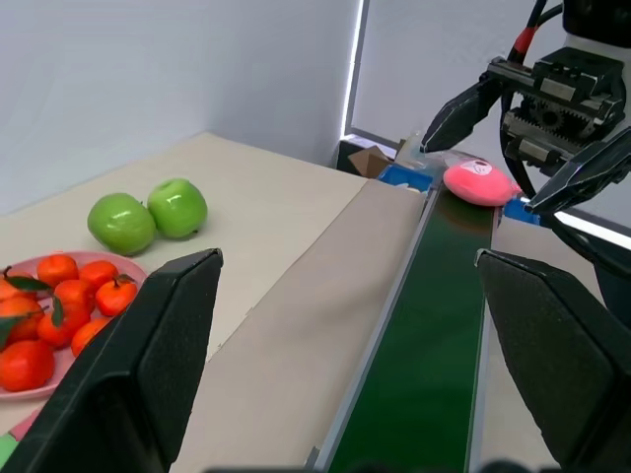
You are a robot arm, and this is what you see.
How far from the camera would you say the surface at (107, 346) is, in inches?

Around 2.4 inches.

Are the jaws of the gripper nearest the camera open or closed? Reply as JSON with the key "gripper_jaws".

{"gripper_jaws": "open"}

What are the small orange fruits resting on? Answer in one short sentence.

They are resting on a pink plate.

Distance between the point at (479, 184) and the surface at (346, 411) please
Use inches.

Around 17.3 inches.

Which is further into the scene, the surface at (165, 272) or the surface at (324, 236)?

The surface at (324, 236).

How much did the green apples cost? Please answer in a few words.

Can't tell from the photo.

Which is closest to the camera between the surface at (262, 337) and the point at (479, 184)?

The surface at (262, 337).

